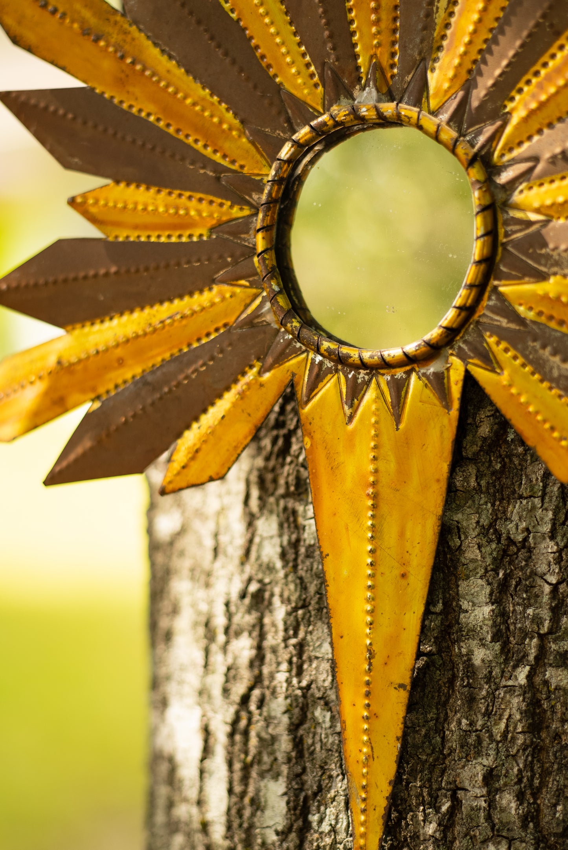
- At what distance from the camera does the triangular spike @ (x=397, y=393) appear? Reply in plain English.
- It's 39.2 centimetres away.
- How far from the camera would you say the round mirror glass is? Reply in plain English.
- Approximately 39.3 centimetres.
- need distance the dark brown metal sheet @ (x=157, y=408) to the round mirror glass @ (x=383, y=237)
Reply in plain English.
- About 12.6 centimetres, straight-line.
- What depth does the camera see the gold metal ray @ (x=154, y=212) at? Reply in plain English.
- 42.7 centimetres from the camera.
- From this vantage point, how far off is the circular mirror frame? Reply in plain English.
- Around 40.6 centimetres.
